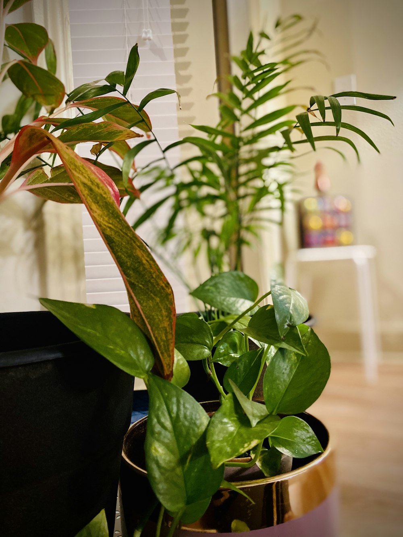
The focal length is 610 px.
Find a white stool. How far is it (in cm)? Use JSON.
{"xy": [362, 293], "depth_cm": 200.0}
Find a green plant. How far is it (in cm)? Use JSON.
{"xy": [238, 415], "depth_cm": 43.1}
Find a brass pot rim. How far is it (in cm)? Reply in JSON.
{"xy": [252, 482], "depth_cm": 42.3}
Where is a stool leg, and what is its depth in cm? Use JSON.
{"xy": [367, 319], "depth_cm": 194.8}
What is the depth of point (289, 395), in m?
0.451
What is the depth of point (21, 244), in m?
0.717
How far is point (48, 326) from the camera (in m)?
0.548
